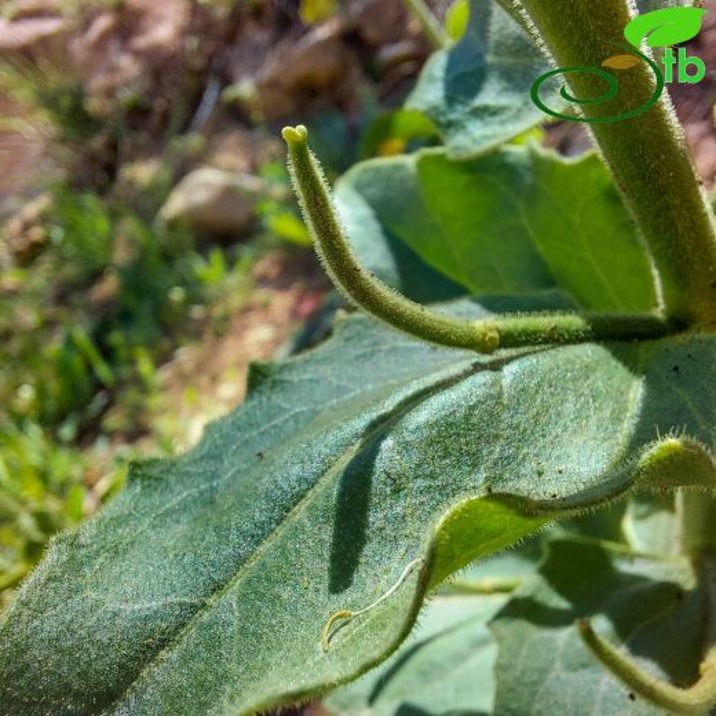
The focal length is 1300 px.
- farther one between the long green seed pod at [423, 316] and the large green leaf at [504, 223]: large green leaf
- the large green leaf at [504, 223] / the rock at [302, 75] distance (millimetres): 469
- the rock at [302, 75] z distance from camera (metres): 0.65
